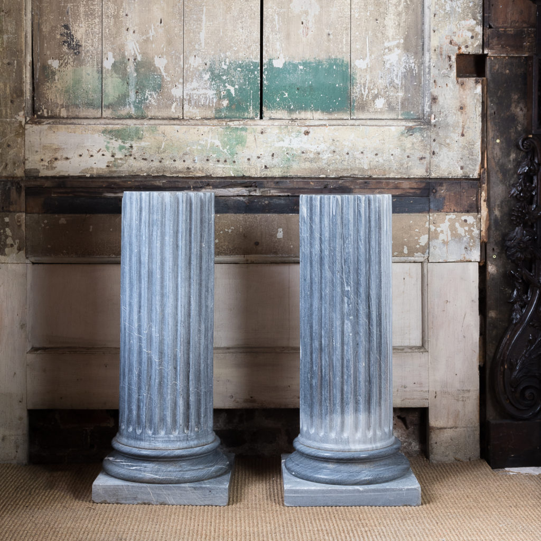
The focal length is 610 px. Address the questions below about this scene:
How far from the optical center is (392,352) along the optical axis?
115 inches

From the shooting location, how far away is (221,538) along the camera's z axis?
7.18 feet

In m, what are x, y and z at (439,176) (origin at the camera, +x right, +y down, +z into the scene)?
(0.83, -0.46, 2.96)

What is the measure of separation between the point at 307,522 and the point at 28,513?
1.09m

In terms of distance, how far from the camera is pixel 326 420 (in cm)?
251

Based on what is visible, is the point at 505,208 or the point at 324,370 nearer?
the point at 324,370

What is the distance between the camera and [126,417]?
2549 millimetres

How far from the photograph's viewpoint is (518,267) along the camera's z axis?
2.94 metres

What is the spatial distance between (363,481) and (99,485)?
3.51 feet

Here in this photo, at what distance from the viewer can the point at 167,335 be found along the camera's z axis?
2498 millimetres

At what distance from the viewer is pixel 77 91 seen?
294 cm

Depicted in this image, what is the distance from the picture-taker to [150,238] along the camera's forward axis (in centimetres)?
251

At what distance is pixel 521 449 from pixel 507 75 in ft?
5.92

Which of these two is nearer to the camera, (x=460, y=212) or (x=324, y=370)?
(x=324, y=370)

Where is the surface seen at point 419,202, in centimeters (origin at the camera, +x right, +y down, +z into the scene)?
(73, -33, 296)

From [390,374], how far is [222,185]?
3.90 ft

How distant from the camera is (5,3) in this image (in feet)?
9.56

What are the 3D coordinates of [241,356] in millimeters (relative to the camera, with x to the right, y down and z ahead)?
(-143, 418, 2955)

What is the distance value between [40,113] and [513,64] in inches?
90.8

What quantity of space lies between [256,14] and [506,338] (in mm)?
1987

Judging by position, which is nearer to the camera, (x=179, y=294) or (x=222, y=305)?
(x=179, y=294)
